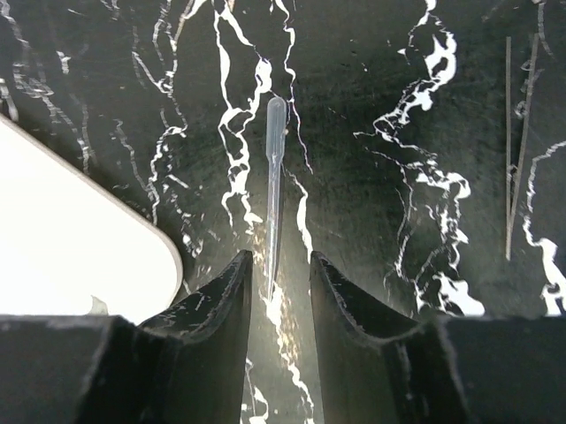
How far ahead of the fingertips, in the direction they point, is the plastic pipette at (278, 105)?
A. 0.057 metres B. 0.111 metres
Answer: B
